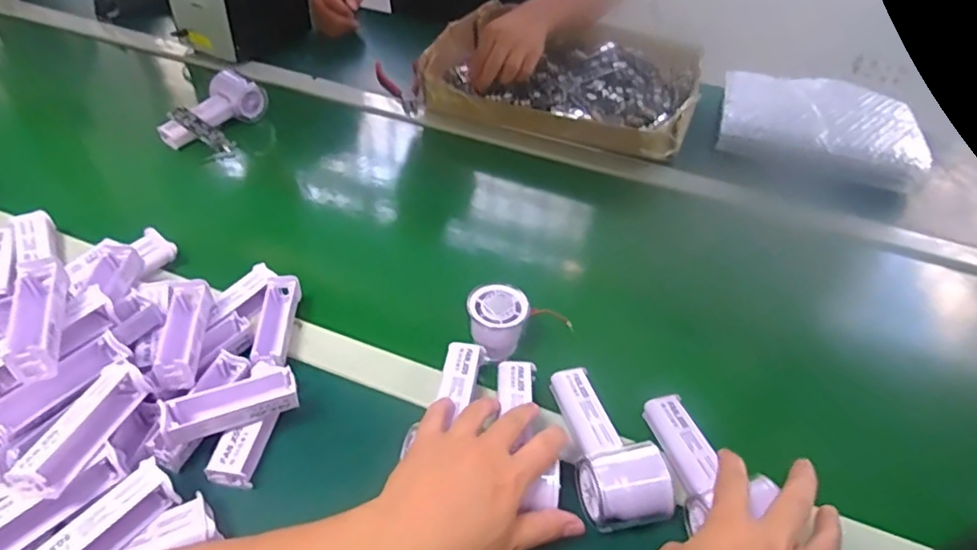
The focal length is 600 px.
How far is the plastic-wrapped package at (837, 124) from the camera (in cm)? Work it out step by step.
Endpoints: (723, 102), (931, 151)
Physical size ≈ 31.4 cm
Size in pixels = sqrt((931 - 723)^2 + (151 - 102)^2) = 214 px
Distance from the camera = focal length * physical size / size in pixels = 600 * 31.4 / 214 = 88.0 cm
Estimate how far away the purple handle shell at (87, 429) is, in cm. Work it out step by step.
Endpoints: (139, 370), (21, 494)
Physical size ≈ 12.1 cm
Size in pixels = sqrt((139 - 21)^2 + (494 - 370)^2) = 171 px
Distance from the camera = focal length * physical size / size in pixels = 600 * 12.1 / 171 = 42.5 cm
